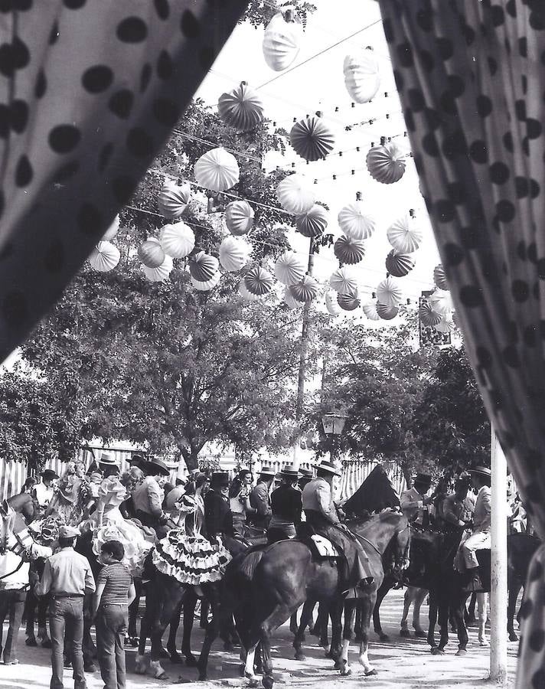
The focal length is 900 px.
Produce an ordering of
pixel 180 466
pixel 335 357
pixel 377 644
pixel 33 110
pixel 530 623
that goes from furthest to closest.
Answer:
pixel 335 357 → pixel 180 466 → pixel 377 644 → pixel 530 623 → pixel 33 110

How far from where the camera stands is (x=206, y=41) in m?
2.64

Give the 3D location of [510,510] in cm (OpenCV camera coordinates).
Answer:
(378, 262, 1418)

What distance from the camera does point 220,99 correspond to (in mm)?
7746

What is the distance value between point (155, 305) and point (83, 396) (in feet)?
16.1

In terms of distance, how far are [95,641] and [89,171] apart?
34.8 ft

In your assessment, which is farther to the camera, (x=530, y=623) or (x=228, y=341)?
(x=228, y=341)

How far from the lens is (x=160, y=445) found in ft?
88.1

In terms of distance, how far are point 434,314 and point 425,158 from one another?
702cm

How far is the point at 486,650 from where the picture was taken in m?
12.2

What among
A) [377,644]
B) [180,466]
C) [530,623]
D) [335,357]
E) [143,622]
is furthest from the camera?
[335,357]

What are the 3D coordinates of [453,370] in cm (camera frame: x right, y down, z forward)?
(400, 57, 1980)

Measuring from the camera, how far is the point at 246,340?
26.0 meters

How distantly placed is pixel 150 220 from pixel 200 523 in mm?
4242

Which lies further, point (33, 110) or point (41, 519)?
point (41, 519)

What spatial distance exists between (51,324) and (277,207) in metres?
3.48

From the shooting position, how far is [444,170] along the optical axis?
3.22 m

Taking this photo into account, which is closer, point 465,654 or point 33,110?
point 33,110

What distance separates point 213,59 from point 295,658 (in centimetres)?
988

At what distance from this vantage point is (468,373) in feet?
64.3

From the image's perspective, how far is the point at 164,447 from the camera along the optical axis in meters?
27.3

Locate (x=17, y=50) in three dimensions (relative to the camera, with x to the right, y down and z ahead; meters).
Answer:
(-0.66, -0.76, 2.31)

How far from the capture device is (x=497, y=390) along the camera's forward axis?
3154 millimetres
